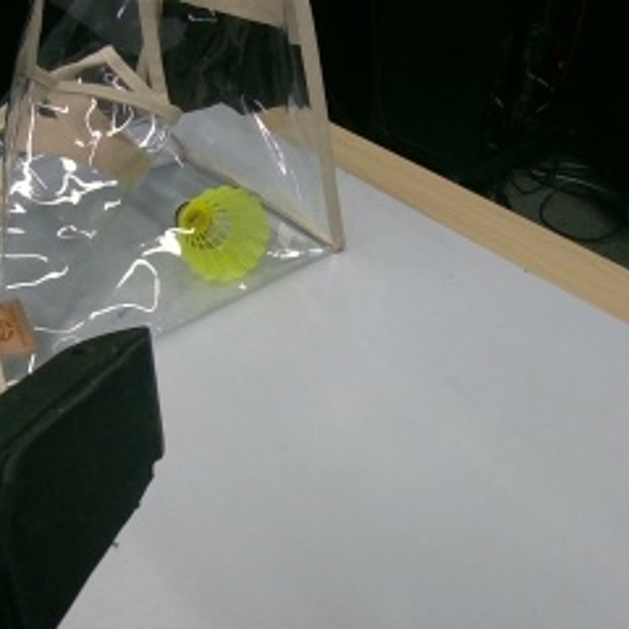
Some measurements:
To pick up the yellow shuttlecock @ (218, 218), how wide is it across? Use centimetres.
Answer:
6.7
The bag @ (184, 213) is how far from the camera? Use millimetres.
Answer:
403
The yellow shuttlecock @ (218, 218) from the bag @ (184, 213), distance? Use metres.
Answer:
0.025
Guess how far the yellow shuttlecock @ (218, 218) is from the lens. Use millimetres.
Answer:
402
